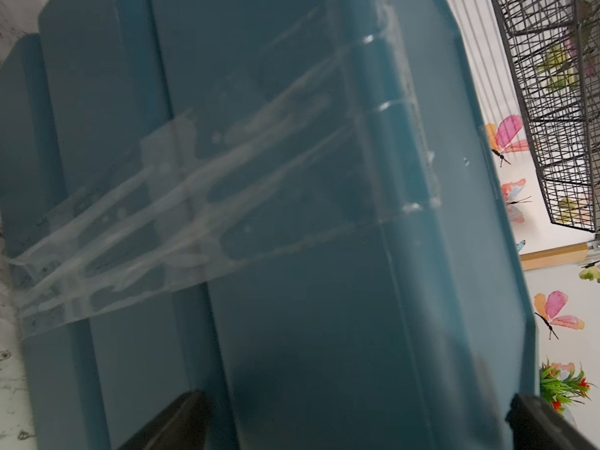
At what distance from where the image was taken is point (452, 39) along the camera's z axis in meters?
0.20

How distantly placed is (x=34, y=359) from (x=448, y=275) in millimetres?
197

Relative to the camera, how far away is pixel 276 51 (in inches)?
3.08

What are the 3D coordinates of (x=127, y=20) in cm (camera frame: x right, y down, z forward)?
(-5.3, -6.1, 11.7)

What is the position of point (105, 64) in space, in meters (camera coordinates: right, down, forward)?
(-0.063, -0.051, 0.125)

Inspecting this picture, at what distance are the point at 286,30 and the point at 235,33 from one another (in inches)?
0.68

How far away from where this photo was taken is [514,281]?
189 millimetres

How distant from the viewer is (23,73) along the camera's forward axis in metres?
0.17

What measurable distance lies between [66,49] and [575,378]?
739 millimetres

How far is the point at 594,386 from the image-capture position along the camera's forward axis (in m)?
0.61

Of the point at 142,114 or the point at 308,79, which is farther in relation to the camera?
the point at 142,114

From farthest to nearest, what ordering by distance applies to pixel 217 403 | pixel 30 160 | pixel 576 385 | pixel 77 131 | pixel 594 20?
1. pixel 576 385
2. pixel 594 20
3. pixel 30 160
4. pixel 77 131
5. pixel 217 403

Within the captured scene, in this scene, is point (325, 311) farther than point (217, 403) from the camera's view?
No

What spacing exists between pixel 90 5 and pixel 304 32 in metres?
0.10

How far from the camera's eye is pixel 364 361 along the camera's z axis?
0.222ft

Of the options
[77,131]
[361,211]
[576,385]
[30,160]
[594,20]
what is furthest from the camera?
[576,385]

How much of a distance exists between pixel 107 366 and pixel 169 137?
84 mm

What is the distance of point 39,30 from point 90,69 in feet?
0.17

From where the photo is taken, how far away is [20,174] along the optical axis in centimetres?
17.6

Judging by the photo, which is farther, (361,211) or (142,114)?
(142,114)

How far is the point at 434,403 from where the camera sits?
60 mm

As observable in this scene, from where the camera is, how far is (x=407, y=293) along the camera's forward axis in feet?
0.20

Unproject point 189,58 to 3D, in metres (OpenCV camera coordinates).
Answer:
(-0.030, -0.044, 0.100)
